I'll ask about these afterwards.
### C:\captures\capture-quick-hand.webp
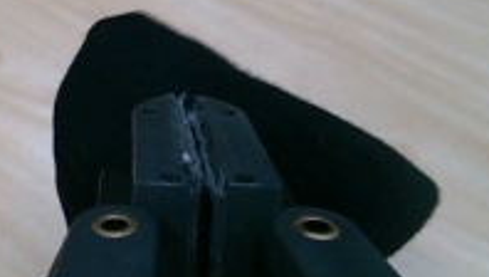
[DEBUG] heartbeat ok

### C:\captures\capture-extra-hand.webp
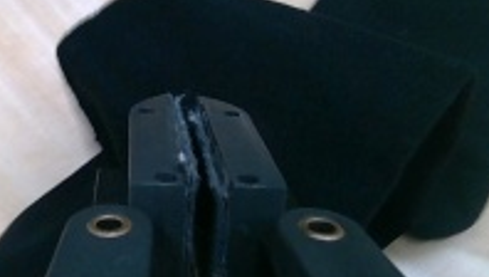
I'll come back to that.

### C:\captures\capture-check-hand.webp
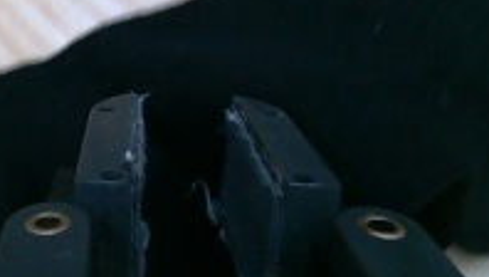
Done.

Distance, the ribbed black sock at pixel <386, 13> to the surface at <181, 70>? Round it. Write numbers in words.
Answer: Two inches
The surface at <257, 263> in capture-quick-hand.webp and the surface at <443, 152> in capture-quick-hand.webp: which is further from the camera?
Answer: The surface at <443, 152> in capture-quick-hand.webp
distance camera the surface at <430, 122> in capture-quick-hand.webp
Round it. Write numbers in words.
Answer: Eleven inches
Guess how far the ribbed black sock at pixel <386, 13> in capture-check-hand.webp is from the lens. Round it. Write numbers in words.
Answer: Six inches
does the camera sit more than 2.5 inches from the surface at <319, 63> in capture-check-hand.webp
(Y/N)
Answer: Y
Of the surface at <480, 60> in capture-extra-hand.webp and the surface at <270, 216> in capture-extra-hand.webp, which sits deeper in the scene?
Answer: The surface at <480, 60> in capture-extra-hand.webp
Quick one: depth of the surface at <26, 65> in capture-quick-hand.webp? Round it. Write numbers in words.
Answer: Eleven inches
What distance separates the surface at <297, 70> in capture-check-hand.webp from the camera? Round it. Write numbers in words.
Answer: Five inches
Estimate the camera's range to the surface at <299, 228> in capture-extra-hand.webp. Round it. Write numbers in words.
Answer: Three inches
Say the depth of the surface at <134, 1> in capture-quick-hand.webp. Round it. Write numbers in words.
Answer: Twelve inches
